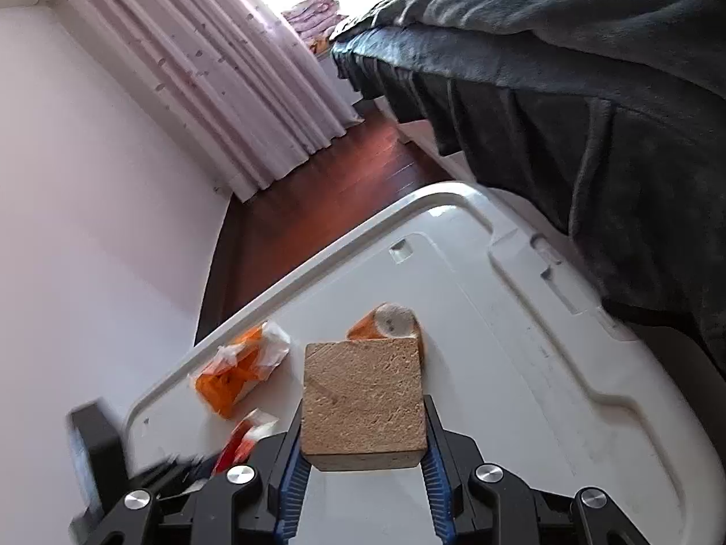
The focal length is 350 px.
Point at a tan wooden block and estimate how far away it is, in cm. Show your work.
Pixel: (364, 405)
Edges: (301, 407), (423, 401)
Span in pixels = sqrt((423 - 301)**2 + (407 - 401)**2) = 122 px
Real span ~ 3.2 cm
Depth = focal length * real span / span in pixels = 350 * 3.2 / 122 = 9.2 cm
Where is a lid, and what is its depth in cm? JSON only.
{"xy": [536, 413], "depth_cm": 19.6}
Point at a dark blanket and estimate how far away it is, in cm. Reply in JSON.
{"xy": [622, 86], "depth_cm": 11.8}
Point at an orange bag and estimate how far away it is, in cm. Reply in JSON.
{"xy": [238, 370], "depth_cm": 32.1}
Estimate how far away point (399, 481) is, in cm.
22.0
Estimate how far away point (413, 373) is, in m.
0.095
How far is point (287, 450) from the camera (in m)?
0.081
